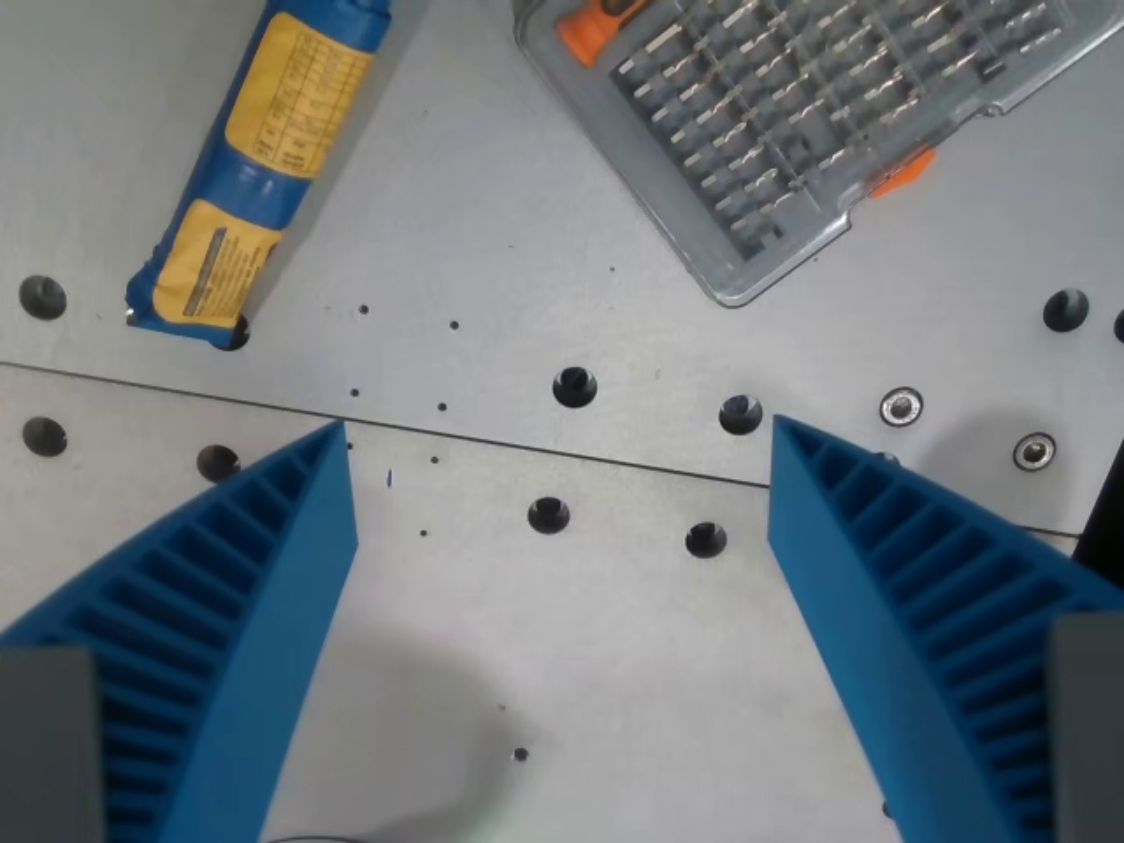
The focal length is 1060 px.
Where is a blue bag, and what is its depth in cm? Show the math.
Pixel: (267, 158)
Edge pixels: (207, 139), (309, 185)
Apparent size = sqrt((309 - 207)^2 + (185 - 139)^2) = 112 px
True size ≈ 3.8 cm
Depth = focal length * true size / apparent size = 1060 * 3.8 / 112 = 36.0 cm
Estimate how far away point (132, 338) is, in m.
0.427
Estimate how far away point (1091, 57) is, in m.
0.383
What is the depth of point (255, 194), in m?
0.373
